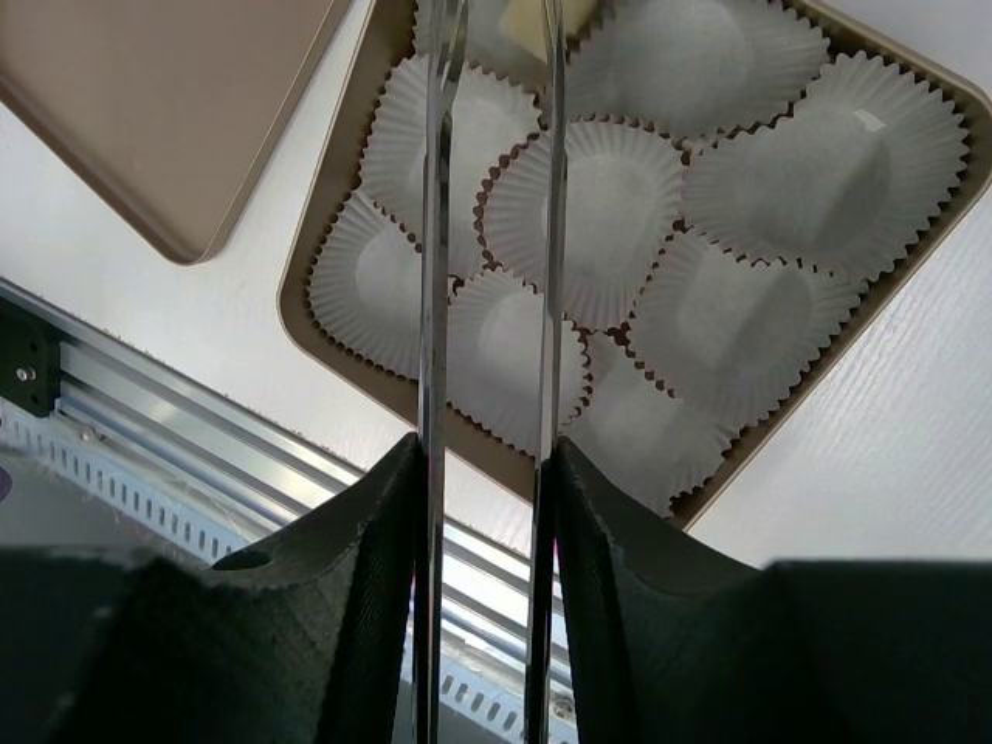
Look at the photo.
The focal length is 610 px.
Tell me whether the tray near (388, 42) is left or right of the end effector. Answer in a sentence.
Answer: Relative to my fingers, the tray near (388, 42) is on my left.
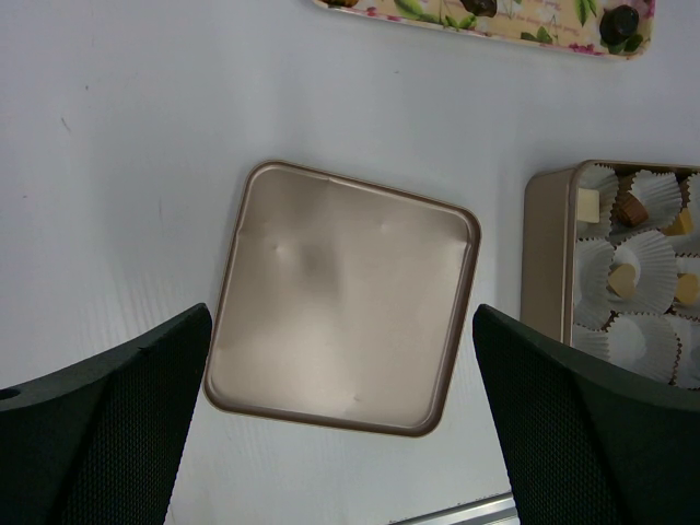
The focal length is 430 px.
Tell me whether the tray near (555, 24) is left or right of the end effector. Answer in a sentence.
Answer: Relative to my fingers, the tray near (555, 24) is on my right.
